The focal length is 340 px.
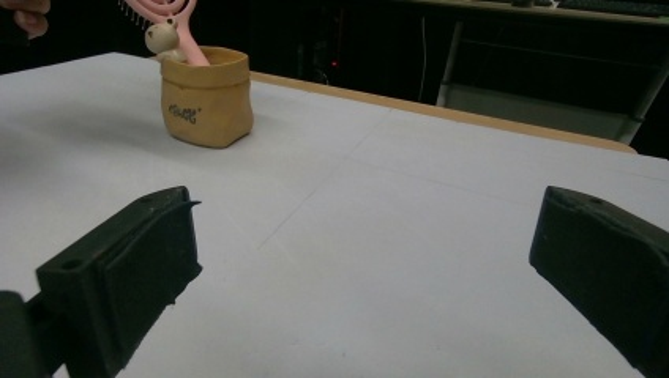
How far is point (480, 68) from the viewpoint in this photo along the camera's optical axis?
1529 mm

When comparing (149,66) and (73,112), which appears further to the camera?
(149,66)

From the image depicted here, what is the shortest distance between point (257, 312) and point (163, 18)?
0.272 meters

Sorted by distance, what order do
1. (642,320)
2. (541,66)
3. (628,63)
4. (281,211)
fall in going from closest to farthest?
(642,320)
(281,211)
(628,63)
(541,66)

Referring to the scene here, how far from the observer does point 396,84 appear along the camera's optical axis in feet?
5.722

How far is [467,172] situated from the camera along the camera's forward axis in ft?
0.992

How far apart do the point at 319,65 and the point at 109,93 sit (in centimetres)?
168.6

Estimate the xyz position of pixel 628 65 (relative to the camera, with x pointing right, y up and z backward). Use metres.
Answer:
(1.105, 0.464, -1.277)

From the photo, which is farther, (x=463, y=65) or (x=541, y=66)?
(x=463, y=65)

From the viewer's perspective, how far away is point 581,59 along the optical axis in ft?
4.391

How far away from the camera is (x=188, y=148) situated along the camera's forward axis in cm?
31.8

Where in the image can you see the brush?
(161, 14)

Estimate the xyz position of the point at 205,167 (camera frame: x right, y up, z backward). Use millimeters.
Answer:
(-109, 18, -291)

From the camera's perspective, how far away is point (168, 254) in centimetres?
7.5

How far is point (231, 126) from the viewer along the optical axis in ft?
1.037

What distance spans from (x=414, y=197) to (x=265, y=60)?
1418mm

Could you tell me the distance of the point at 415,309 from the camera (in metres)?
0.180

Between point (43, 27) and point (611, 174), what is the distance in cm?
50.9
